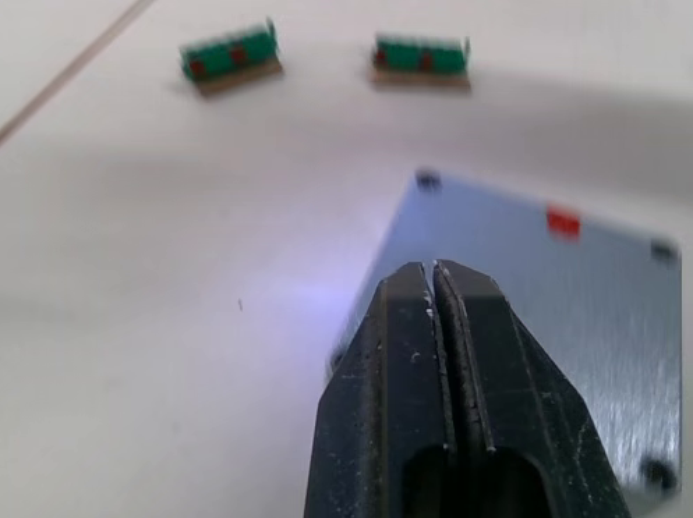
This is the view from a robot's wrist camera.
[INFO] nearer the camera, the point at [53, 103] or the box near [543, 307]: The box near [543, 307].
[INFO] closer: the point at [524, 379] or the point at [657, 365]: The point at [524, 379].
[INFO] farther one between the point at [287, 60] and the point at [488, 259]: The point at [287, 60].
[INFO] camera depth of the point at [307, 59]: 28.0 centimetres.
